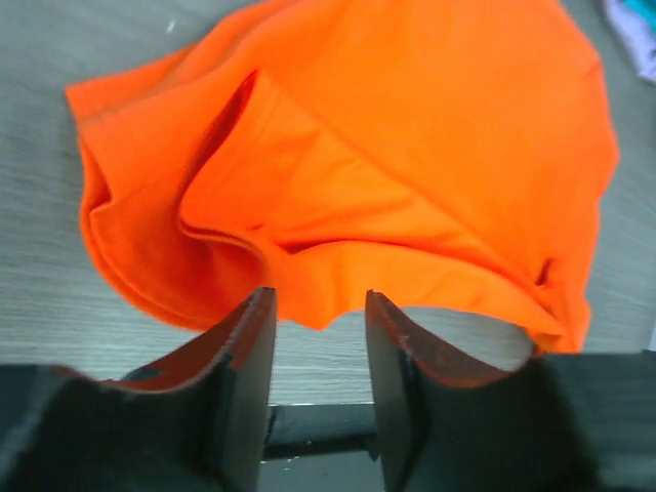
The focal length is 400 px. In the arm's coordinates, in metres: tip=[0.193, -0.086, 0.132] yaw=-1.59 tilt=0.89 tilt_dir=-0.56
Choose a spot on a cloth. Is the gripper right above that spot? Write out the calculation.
Cloth: pixel (415, 151)
Spot straight below the gripper: (233, 260)
Gap right in the picture ≈ 0.157 m
Gap up in the picture ≈ 0.069 m
Picture right, in the arm's axes = (cos(yaw), sin(yaw)) = (cos(-1.59), sin(-1.59)) = (-0.019, -1.000)
Picture up, in the arm's axes = (-sin(yaw), cos(yaw)) = (1.000, -0.019)
Move = gap right × picture right + gap up × picture up = 0.157 × (-0.019, -1.000) + 0.069 × (1.000, -0.019) = (0.066, -0.158) m
Goal = tip + move = (0.193, -0.086) + (0.066, -0.158) = (0.259, -0.244) m
Distance to move = √(0.066² + (-0.158)²) = 0.171 m
Lined up (within 0.02 m)? 0.171 ≥ 0.02, so no
